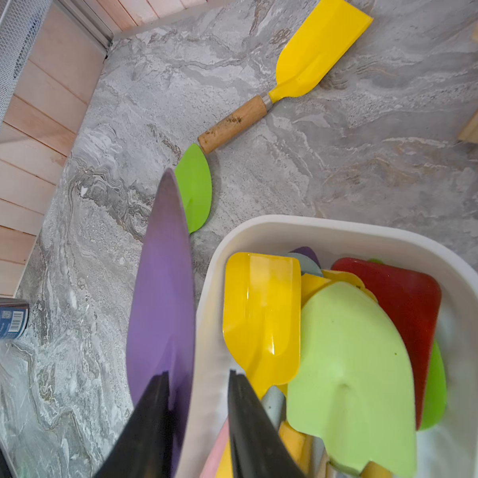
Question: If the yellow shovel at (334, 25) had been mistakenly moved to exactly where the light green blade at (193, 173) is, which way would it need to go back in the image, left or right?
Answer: right

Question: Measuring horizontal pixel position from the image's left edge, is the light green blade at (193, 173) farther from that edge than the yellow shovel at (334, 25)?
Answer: no

